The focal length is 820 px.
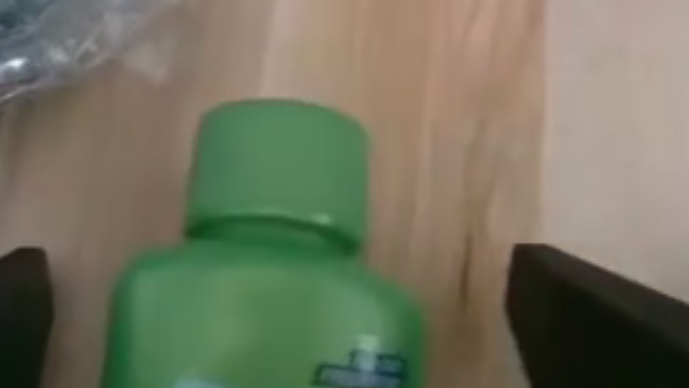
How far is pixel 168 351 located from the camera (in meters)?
0.083

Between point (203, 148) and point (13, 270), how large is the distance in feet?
0.088

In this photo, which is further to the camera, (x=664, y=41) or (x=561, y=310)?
(x=664, y=41)

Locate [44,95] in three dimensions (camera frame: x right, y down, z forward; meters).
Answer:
(-0.043, -0.014, 0.111)

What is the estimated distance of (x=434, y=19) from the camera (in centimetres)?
12.9

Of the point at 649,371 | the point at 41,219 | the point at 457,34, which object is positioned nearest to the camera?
the point at 649,371

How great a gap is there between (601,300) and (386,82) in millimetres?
47

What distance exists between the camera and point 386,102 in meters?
0.123

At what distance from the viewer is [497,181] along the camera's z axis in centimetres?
12.3

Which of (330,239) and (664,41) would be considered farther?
(664,41)

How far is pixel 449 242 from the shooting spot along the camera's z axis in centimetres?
11.9

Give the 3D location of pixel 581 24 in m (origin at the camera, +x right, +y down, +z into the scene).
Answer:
(0.036, -0.027, 0.134)

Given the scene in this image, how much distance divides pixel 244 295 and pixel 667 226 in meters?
0.070

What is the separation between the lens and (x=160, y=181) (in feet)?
0.369

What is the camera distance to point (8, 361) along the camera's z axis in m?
0.087

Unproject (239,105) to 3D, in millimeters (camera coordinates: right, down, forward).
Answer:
(-13, -11, 98)

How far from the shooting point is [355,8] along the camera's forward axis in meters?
0.126

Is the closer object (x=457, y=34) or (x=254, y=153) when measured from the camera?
(x=254, y=153)

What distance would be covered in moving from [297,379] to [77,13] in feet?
0.199

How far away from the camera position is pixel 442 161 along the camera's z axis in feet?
0.401

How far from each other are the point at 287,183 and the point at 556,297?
3.4 centimetres

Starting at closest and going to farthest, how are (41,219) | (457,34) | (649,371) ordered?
1. (649,371)
2. (41,219)
3. (457,34)
